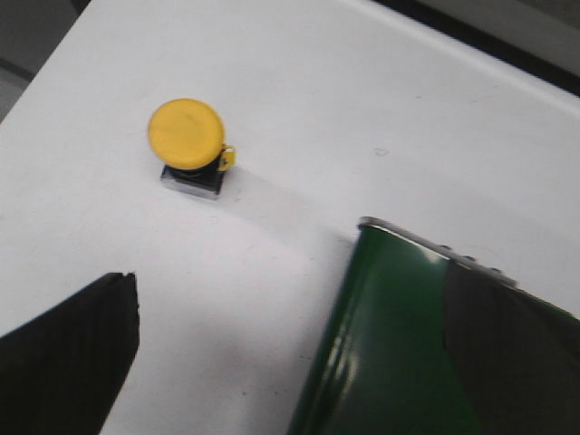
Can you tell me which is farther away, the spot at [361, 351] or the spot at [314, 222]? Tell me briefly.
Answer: the spot at [314, 222]
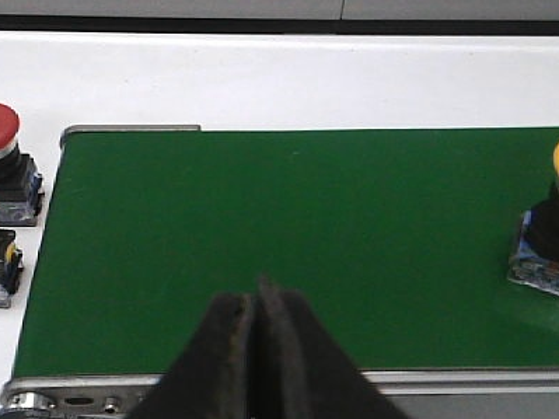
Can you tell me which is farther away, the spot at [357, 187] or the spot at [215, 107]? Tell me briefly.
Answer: the spot at [215, 107]
